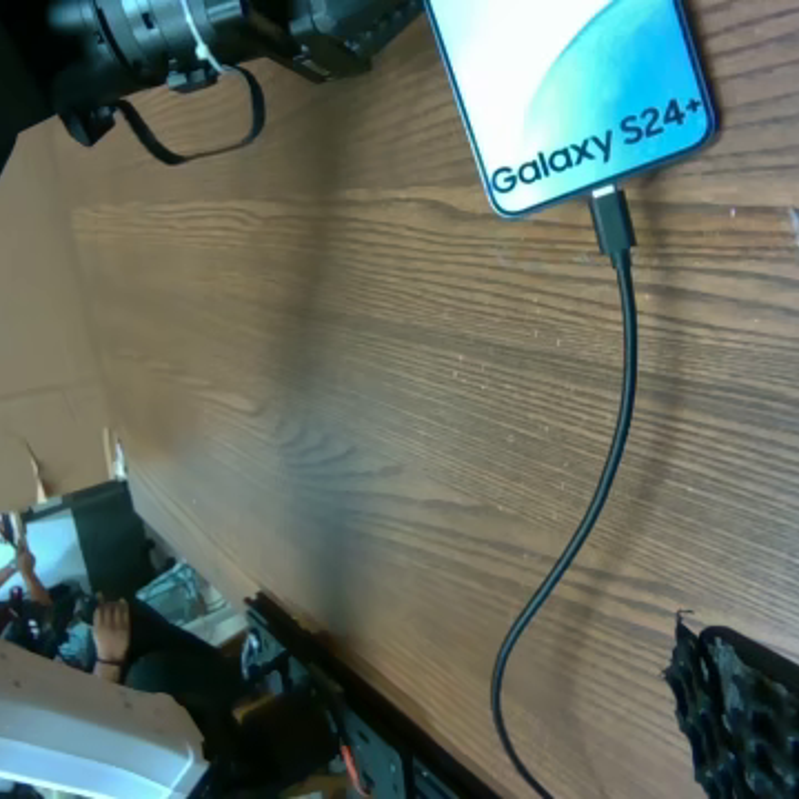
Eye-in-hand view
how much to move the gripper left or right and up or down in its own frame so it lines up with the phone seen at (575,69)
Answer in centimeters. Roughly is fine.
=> Go 8 centimeters right and 7 centimeters up.
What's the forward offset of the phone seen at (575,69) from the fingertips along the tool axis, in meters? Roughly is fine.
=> Still 0.19 meters.
